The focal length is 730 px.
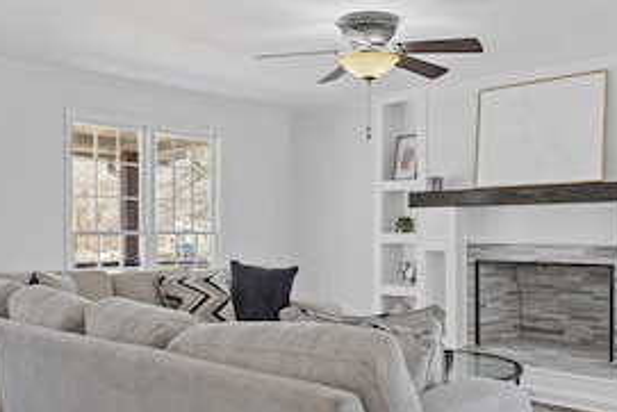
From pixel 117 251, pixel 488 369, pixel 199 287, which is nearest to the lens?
pixel 488 369

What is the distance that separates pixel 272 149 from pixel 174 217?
140 cm

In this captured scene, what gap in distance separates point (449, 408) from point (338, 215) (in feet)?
17.1

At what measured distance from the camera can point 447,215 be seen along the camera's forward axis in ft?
20.5

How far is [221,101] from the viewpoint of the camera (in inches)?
275

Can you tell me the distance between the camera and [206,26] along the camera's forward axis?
4.60 metres

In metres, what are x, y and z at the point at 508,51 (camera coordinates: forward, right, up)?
(5.23, 1.44, 1.11)

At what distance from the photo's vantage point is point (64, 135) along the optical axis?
19.0 ft

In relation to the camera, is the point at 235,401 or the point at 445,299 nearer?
the point at 235,401

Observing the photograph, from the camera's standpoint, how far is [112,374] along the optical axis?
100 inches

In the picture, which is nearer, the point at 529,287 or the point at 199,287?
the point at 199,287

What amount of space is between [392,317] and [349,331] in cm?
142

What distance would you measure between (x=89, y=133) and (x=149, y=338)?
380cm

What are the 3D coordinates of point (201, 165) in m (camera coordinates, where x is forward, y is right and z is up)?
(6.95, -1.02, 0.38)

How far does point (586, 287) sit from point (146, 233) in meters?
3.76

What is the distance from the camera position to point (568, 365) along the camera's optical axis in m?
5.32

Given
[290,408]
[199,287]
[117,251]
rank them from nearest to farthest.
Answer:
[290,408], [199,287], [117,251]

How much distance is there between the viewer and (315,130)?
759 cm

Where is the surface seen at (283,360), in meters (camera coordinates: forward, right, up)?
(2.10, -0.07, -0.45)

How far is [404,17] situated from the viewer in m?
4.35

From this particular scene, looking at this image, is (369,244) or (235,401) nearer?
(235,401)

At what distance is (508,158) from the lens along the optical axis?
19.2ft

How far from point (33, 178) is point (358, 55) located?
2.90 m
